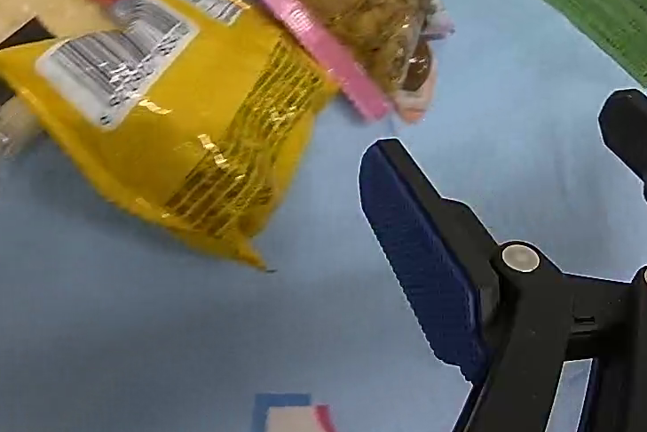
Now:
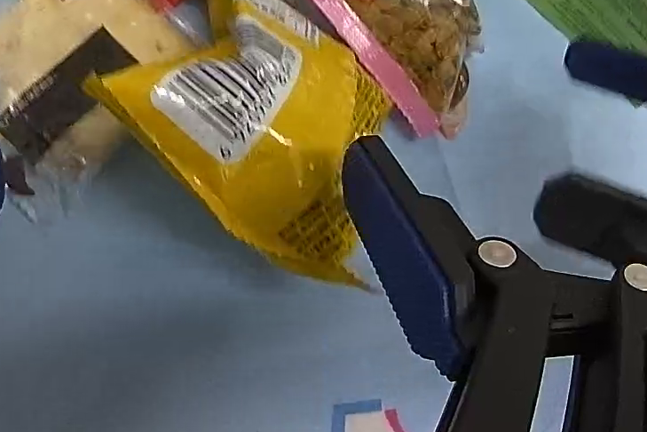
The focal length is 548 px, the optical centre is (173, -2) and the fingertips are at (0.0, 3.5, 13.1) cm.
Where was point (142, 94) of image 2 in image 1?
[28, 64]
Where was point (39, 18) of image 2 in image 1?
out of view
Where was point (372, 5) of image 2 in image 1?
out of view
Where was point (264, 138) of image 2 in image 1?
[138, 106]
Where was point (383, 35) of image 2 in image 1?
[325, 17]
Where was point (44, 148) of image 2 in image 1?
out of view
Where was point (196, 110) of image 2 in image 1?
[75, 78]
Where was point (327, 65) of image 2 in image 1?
[235, 42]
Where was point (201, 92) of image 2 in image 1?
[79, 62]
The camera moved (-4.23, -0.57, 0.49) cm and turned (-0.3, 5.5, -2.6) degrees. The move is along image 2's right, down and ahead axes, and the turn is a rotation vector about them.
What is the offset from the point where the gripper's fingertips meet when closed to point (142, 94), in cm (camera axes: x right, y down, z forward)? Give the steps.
Same point in image 1: (28, 64)
Lens distortion: small
With the camera's turn undone = (28, 64) rotated by (0.3, -5.5, 2.6) degrees = (-33, 55)
Shift in x = -33 − 142 = -175 px
Pixels from centre = -33 − 173 = -206 px
Depth = (focal length × move right − pixels from centre × move ahead) ÷ shift = (548 × (-4.23) − (-206) × 0.49) ÷ (-175) = (-2318.04 − (-100.94)) ÷ (-175) = -2217.1 ÷ (-175) = 12.7 cm
Right of the camera = (x − centre x) × depth ÷ focal length = (142 − 173) × 12.7 ÷ 548 = -0.7 cm
Down from the camera = (y − centre y) × depth ÷ focal length = (94 − (-2)) × 12.7 ÷ 548 = 2.2 cm
From the fingertips = (right, down, depth) − fingertips = (-0.7, 2.2, 12.7) − (0.0, 3.5, 13.1) = (-0.7, -1.3, -0.4) cm
Between the fingers? maybe
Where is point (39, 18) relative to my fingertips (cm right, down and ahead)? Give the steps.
Same point in image 1: out of view, so can't triangulate
Depth ≈ 16.9 cm
Right of the camera = (x − centre x) × depth ÷ focal length = (39 − 173) × 16.9 ÷ 548 = -4.1 cm
Down from the camera = (y − centre y) × depth ÷ focal length = (18 − (-2)) × 16.9 ÷ 548 = 0.6 cm
From the fingertips = (right, down, depth) − fingertips = (-4.1, 0.6, 16.9) − (0.0, 3.5, 13.1) = (-4.1, -2.9, 3.8) cm
Between the fingers? no
